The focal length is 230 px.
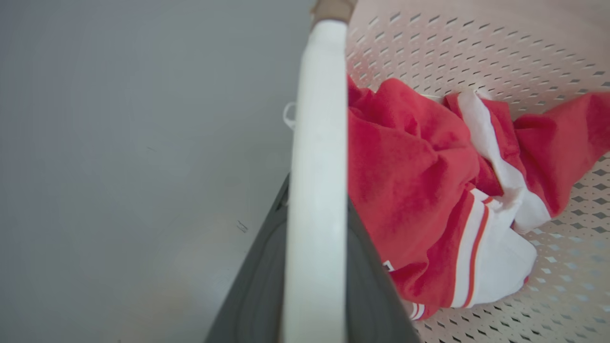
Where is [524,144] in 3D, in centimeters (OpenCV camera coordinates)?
(19.0, -1.7, 19.3)

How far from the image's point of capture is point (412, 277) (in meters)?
0.145

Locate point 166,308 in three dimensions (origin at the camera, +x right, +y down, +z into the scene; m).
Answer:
(-0.144, 0.151, 0.238)

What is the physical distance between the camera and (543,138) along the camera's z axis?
0.183m

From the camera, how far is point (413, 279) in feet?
0.478

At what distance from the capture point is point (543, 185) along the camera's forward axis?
184 mm

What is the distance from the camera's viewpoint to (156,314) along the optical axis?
0.782ft

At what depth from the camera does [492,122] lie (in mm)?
189

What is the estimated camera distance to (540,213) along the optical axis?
0.600ft

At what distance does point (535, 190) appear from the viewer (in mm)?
183

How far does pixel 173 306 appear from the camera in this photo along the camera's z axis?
0.236 meters
